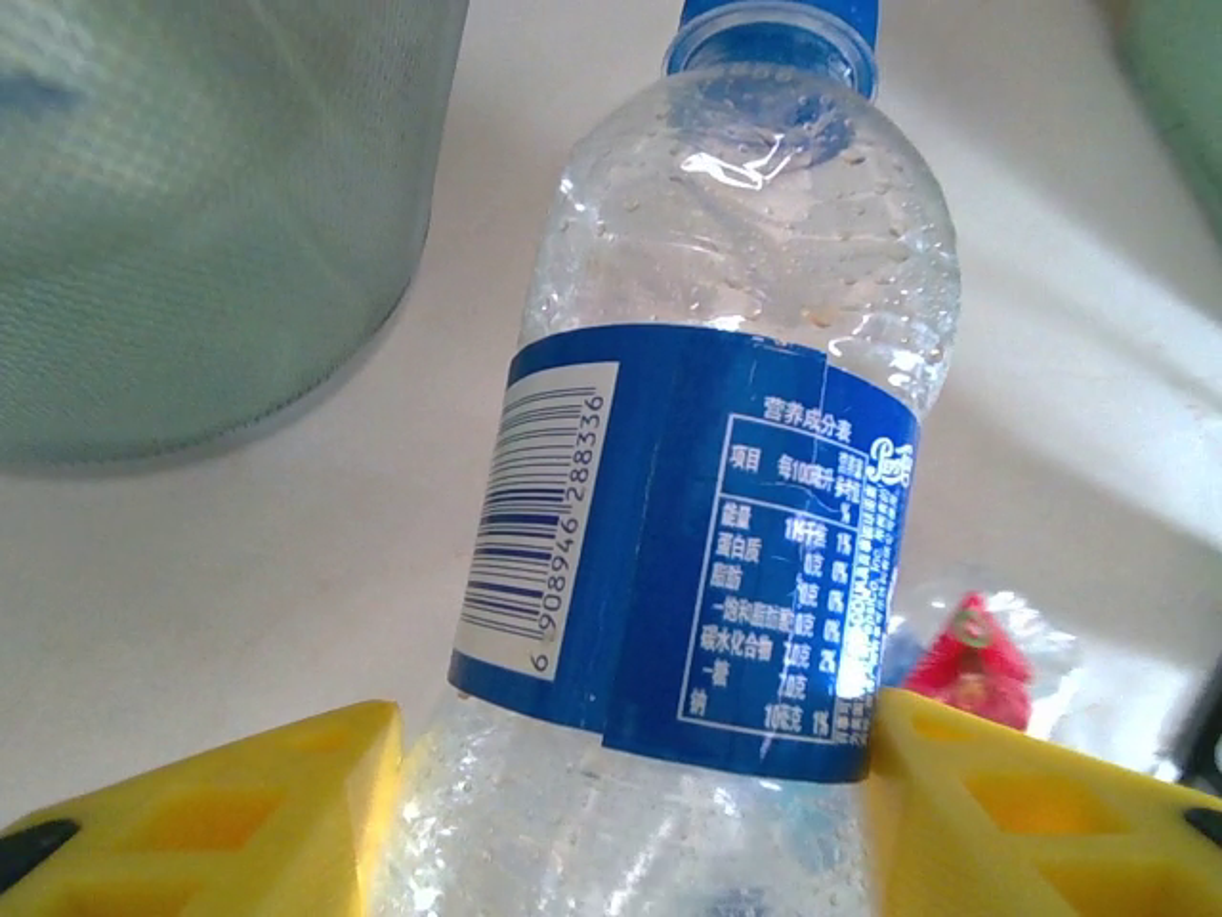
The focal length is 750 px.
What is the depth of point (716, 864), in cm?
6.8
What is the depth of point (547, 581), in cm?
7.4
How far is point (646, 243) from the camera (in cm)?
8.1
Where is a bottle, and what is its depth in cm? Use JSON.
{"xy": [642, 746], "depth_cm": 6.8}
